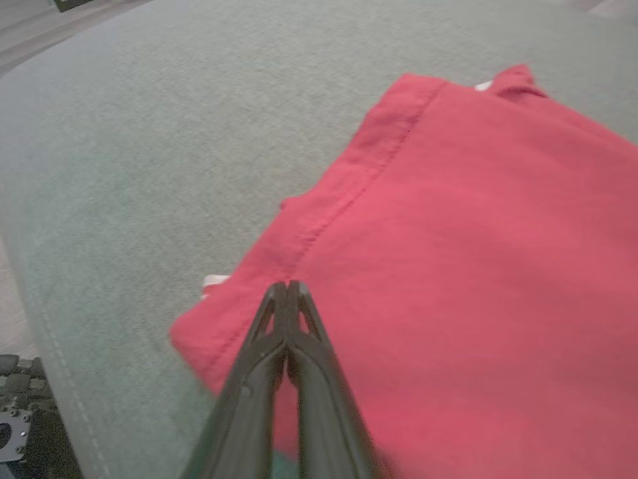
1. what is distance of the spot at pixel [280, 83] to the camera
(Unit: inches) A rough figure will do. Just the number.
9
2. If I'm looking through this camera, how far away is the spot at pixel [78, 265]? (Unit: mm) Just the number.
166
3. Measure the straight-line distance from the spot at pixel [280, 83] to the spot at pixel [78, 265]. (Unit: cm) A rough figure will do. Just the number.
18
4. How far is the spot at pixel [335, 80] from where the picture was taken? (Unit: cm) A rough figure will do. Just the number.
23
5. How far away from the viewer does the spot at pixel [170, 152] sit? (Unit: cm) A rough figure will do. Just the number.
21
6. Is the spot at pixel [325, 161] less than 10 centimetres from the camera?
No.
